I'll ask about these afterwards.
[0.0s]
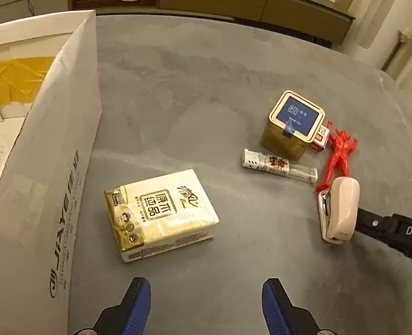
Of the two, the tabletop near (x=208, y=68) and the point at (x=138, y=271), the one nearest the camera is the point at (x=138, y=271).
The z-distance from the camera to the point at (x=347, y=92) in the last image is 17.2 inches.
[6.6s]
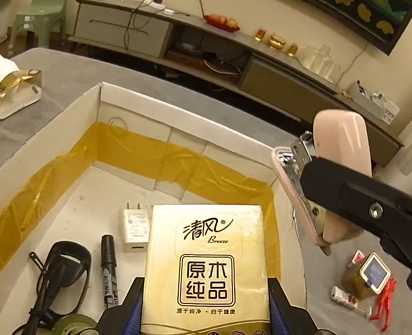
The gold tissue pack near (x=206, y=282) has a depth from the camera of 3.9 inches.
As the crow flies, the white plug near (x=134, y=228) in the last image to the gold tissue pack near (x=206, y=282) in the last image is 7.2 inches.
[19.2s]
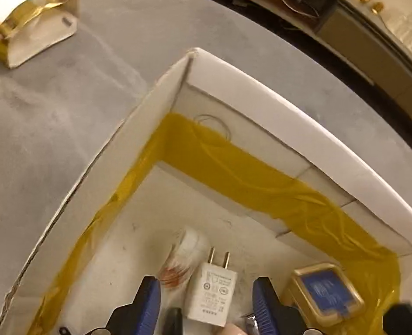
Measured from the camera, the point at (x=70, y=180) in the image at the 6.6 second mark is 10.9 inches away.
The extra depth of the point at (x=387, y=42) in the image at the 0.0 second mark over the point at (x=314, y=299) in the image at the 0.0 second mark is 47.3 inches.
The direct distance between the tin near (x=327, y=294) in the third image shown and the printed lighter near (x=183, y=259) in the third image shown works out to 4.6 inches.
